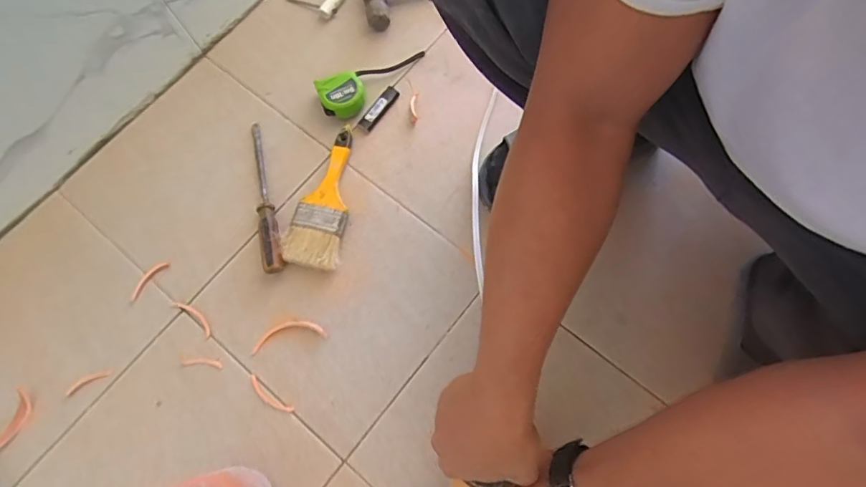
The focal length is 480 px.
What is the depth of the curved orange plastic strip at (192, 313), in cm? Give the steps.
Edge pixels: (175, 302), (211, 336)
Real span across the line of sight ≈ 6.6 cm
Apparent span = √((211 - 175)² + (336 - 302)²) = 50 px
Distance from the camera = focal length · real span / apparent span = 480 · 6.6 / 50 = 63.4 cm
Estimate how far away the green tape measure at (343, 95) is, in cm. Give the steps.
Edge pixels: (320, 102), (365, 88)
Real span across the line of sight ≈ 7.0 cm
Apparent span = √((365 - 320)² + (102 - 88)²) = 47 px
Distance from the camera = focal length · real span / apparent span = 480 · 7.0 / 47 = 71.5 cm
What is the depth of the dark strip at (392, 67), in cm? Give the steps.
Edge pixels: (357, 76), (424, 55)
Real span across the line of sight ≈ 10.8 cm
Apparent span = √((424 - 357)² + (76 - 55)²) = 70 px
Distance from the camera = focal length · real span / apparent span = 480 · 10.8 / 70 = 74.1 cm
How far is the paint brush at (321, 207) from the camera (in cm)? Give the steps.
Edge pixels: (344, 128), (316, 269)
Real span across the line of sight ≈ 20.2 cm
Apparent span = √((344 - 316)² + (269 - 128)²) = 144 px
Distance from the camera = focal length · real span / apparent span = 480 · 20.2 / 144 = 67.3 cm
